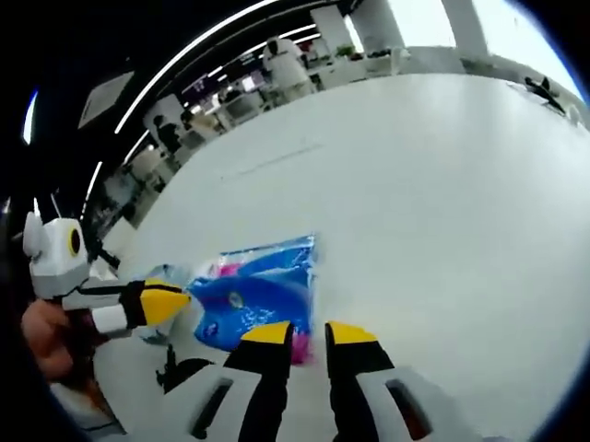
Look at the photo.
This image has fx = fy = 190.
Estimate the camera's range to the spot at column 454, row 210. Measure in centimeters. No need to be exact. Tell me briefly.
Around 14 cm.
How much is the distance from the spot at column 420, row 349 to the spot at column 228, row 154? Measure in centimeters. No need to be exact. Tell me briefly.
Just about 62 cm.
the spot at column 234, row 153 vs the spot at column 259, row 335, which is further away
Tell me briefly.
My answer is the spot at column 234, row 153.
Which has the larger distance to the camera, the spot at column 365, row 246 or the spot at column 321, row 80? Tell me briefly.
The spot at column 321, row 80 is further away.
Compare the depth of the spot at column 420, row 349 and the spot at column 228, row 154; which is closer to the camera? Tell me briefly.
The spot at column 420, row 349 is nearer.
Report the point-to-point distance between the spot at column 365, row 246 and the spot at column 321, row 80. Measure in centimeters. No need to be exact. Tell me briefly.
About 296 cm apart.
